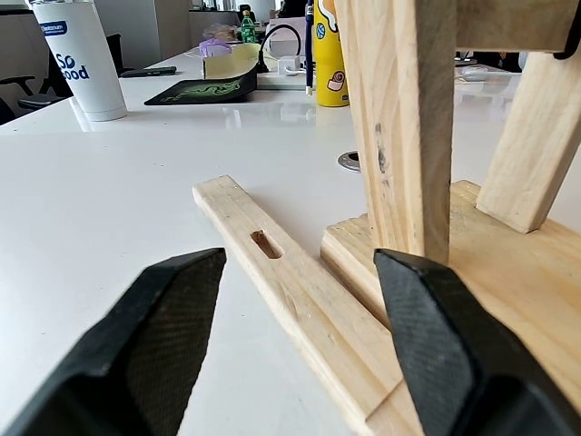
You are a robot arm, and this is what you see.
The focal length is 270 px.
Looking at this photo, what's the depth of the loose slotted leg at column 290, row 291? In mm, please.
about 141 millimeters

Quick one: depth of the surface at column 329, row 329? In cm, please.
about 12.3 centimeters

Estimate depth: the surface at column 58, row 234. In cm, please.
about 21.6 centimeters

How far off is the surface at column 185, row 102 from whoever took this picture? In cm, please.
about 56.9 centimeters

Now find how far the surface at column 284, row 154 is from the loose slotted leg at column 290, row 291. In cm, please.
about 23.6 centimeters

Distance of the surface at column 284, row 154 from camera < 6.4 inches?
no

